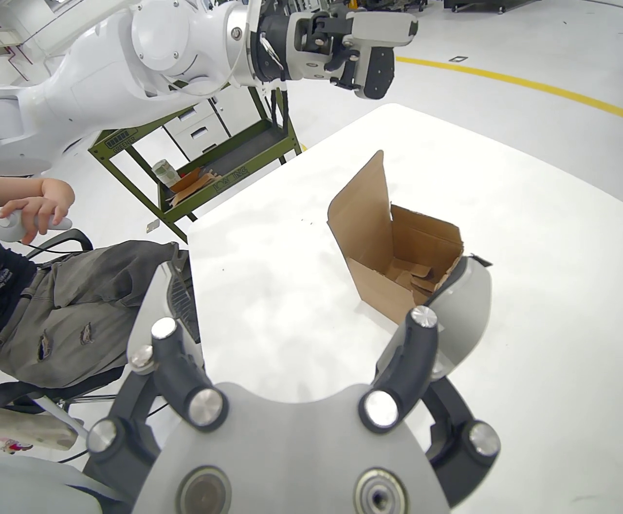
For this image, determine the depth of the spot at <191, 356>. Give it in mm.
73 mm, roughly.
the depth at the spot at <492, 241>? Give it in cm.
Depth: 28.8 cm.
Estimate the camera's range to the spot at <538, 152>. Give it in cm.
About 102.6 cm.
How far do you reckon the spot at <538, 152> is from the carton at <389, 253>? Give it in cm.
Around 139.1 cm.
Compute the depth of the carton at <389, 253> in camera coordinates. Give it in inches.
Roughly 11.6 in.
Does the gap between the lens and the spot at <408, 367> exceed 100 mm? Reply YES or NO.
NO
